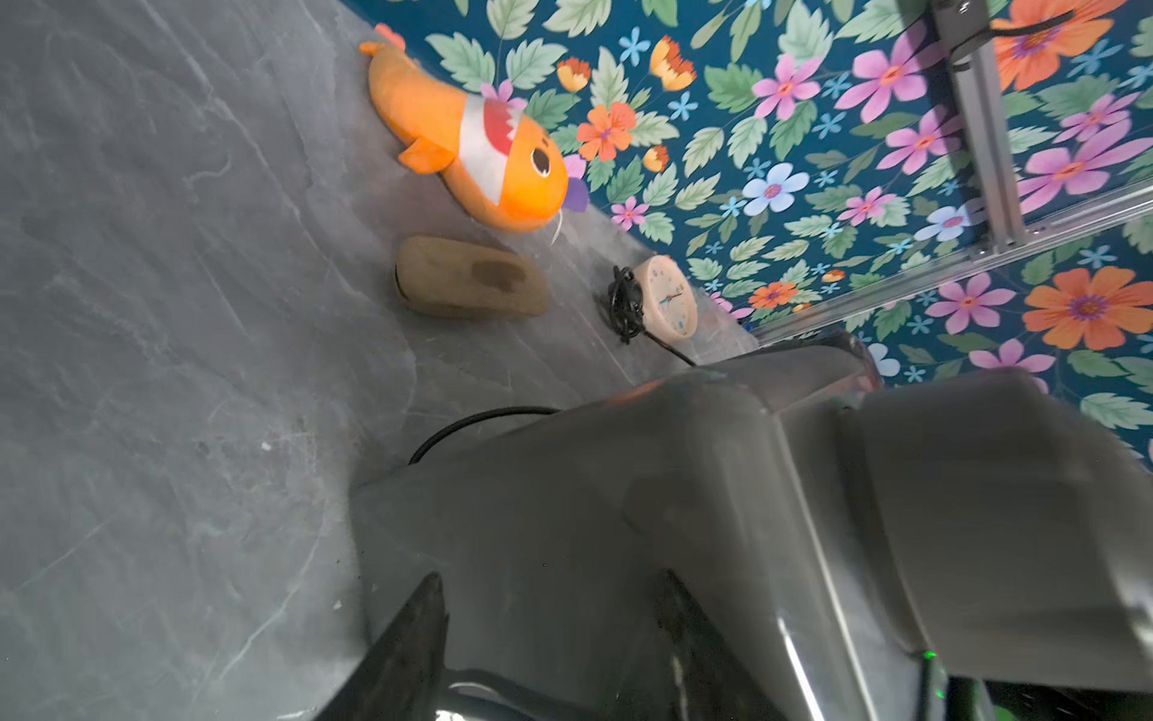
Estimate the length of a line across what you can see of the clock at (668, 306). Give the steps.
Real span ~ 13.0 cm
Edge pixels: (658, 255), (675, 341)
Apparent span = sqrt((675 - 658)**2 + (341 - 255)**2) = 88 px
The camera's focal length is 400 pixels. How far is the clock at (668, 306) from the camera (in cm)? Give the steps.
Distance = focal length * real span / apparent span = 400 * 13.0 / 88 = 59.1 cm
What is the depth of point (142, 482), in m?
0.215
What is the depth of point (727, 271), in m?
0.761
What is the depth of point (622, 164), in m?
0.571
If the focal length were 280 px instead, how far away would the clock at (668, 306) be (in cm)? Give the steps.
Distance = focal length * real span / apparent span = 280 * 13.0 / 88 = 41.4 cm
